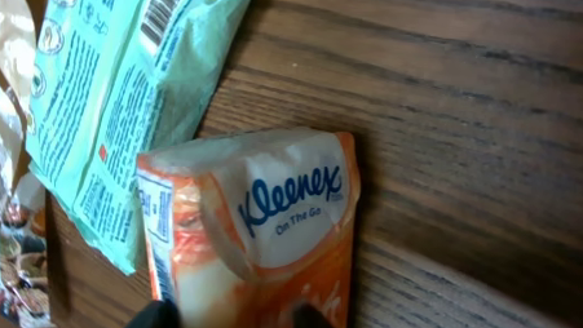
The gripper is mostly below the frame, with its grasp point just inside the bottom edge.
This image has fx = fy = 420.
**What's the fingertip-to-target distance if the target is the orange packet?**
around 3.2 centimeters

